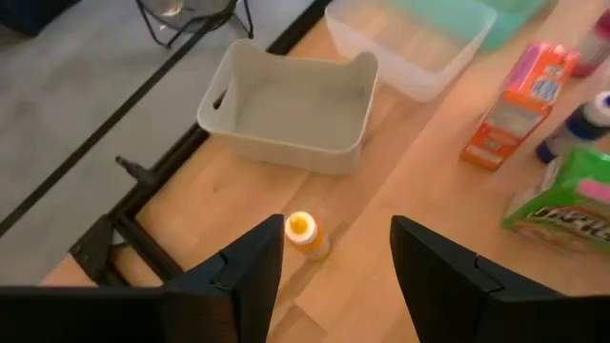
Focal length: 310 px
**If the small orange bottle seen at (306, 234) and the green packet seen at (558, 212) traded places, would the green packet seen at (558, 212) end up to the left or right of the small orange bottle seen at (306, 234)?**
left

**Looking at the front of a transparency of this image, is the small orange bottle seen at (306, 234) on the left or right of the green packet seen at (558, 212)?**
left

